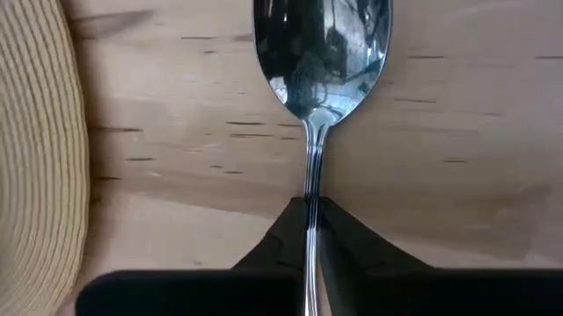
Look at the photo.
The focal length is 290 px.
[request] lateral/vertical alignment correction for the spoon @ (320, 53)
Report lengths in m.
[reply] Move the gripper 0.001 meters to the right and 0.056 meters up.
